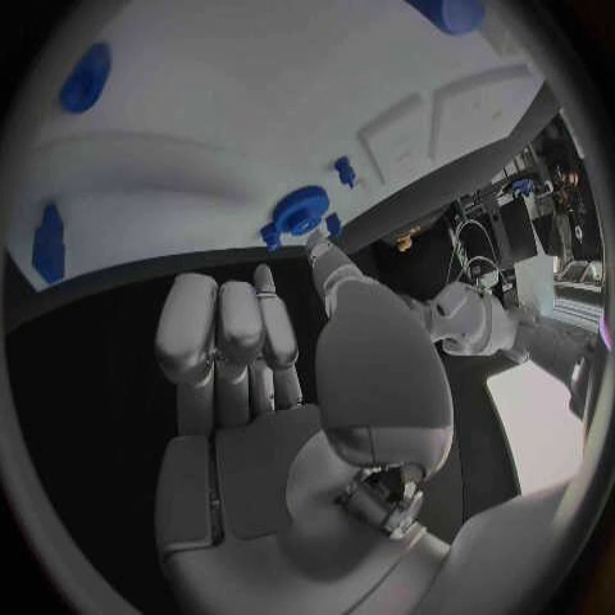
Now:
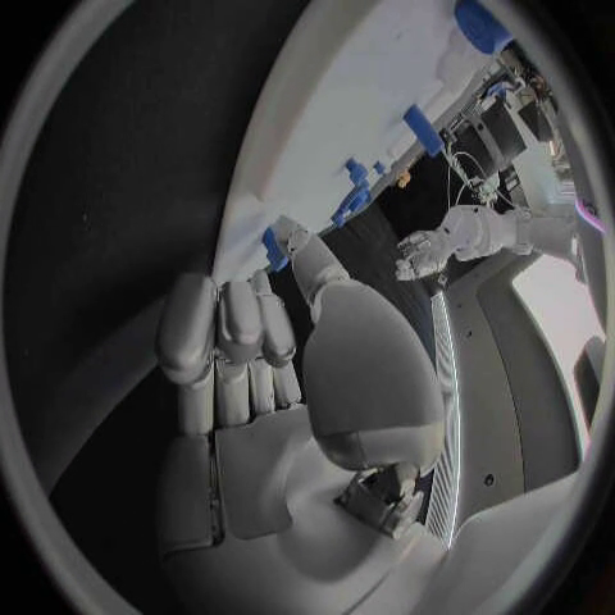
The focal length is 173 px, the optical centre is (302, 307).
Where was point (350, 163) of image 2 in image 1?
moved
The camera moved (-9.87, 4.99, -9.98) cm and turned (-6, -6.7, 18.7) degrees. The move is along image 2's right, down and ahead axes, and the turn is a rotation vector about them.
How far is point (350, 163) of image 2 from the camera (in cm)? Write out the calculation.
In image 1: it moved, so can't triangulate
Estimated depth ≈ 10.5 cm
